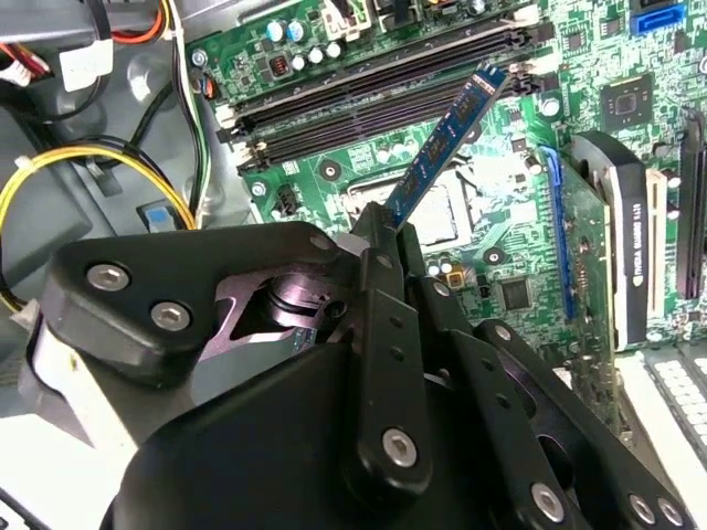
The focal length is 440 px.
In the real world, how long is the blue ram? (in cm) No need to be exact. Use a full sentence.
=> Lengthwise, the blue ram comes in at around 6 cm.
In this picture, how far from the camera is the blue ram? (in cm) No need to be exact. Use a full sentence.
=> Measured from the camera, the blue ram is 15 cm away.
